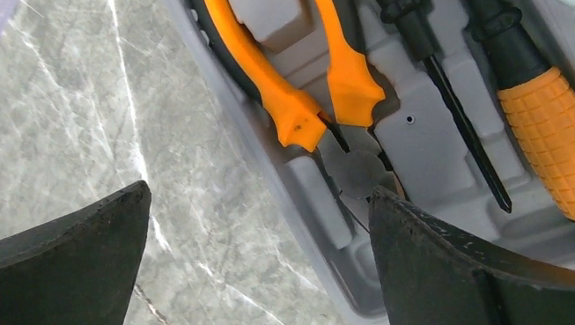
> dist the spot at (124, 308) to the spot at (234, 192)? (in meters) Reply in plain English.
Approximately 0.082m.
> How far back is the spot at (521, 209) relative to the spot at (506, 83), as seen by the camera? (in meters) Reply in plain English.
Close to 0.025m.
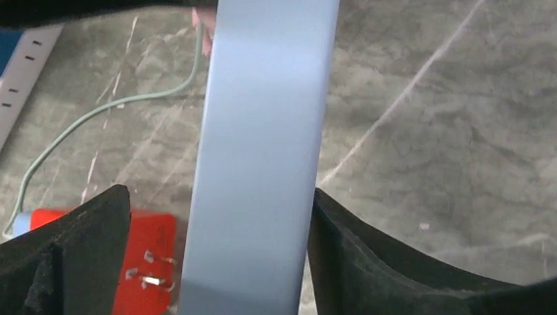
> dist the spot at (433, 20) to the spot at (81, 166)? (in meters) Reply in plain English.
Approximately 0.241m.
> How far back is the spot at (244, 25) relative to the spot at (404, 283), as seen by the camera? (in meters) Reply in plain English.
Close to 0.024m.
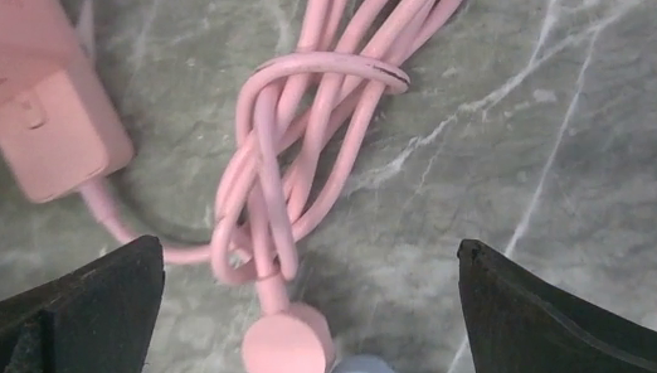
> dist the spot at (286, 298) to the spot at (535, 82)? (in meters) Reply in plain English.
Approximately 0.134m.
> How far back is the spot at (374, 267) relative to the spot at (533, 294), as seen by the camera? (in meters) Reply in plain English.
Close to 0.142m.
